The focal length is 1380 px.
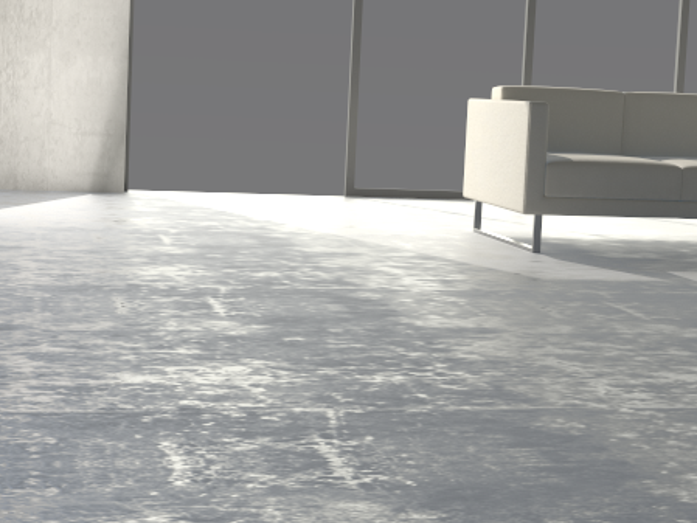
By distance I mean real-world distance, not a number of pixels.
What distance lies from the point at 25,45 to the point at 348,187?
193cm

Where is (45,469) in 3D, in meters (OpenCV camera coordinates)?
(-0.46, 0.32, 2.12)

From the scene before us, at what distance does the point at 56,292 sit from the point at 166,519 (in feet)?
6.71

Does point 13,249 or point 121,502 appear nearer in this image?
point 121,502

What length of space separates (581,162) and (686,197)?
0.47m

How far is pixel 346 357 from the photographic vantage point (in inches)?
122

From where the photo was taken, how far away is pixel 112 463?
217 cm

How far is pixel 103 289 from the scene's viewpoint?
3949 mm

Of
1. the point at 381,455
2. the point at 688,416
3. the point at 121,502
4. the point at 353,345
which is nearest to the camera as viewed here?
the point at 121,502

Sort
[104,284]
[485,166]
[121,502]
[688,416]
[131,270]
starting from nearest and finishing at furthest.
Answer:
[121,502] → [688,416] → [104,284] → [131,270] → [485,166]

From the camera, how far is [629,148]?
605cm

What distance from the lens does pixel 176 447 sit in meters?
2.28

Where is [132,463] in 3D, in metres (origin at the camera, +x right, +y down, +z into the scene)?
(-0.34, 0.32, 2.18)

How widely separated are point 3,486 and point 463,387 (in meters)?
1.11

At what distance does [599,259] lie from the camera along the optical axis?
526cm

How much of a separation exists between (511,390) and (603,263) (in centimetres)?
242

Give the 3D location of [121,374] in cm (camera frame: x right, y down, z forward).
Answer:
(-46, 23, 282)

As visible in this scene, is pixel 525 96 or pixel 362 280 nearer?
pixel 362 280

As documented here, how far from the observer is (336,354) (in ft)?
10.3

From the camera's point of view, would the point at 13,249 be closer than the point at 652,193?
Yes

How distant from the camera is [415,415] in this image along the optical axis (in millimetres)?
2585

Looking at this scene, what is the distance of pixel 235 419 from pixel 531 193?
3.06 metres

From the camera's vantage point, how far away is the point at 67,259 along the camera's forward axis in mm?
4552
